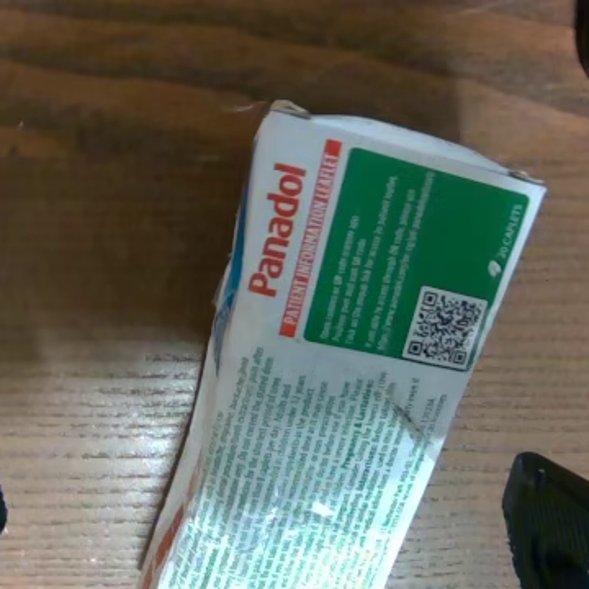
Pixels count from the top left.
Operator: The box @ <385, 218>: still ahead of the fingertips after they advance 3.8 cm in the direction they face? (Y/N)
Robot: N
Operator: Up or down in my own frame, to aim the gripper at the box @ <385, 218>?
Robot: It's up.
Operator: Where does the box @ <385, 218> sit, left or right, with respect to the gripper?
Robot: My answer: right.
